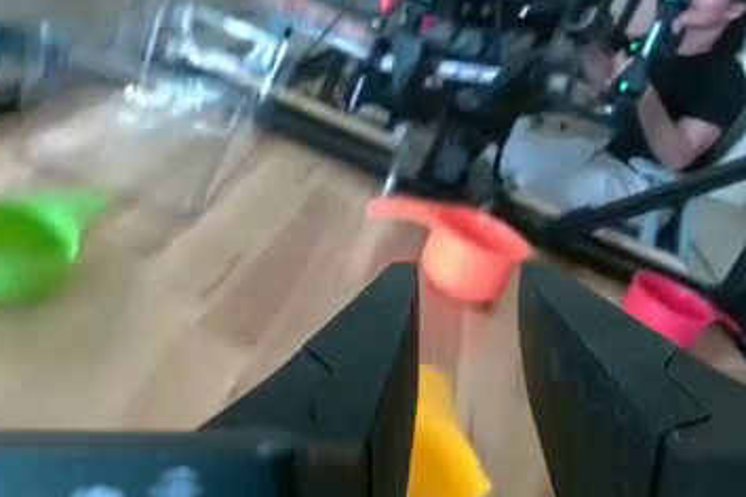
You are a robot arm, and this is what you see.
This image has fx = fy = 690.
Along the line the hand is pointing, how far ahead of the fingertips does the yellow plastic measuring cup at (x=447, y=479) lie, in inches? Roughly is fine. Number only.
6
